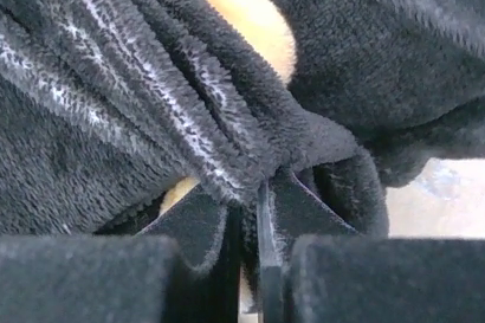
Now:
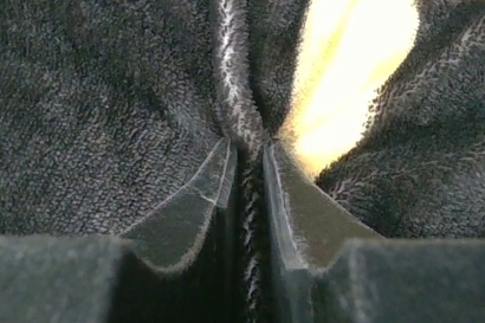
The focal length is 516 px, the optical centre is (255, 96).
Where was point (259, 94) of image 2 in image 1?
moved
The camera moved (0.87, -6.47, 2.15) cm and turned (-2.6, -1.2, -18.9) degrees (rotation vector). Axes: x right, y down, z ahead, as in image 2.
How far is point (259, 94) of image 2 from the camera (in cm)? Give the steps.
Same point in image 1: it moved, so can't triangulate
Depth ≈ 13.3 cm
